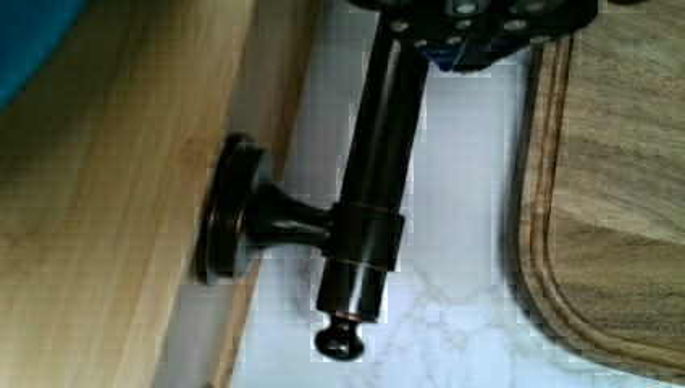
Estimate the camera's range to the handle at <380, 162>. 15.6 centimeters
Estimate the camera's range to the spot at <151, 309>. 11.3 centimeters
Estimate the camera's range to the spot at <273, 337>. 23.7 centimeters
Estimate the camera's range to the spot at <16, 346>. 11.1 centimeters
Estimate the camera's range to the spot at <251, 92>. 14.4 centimeters
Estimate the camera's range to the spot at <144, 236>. 11.6 centimeters
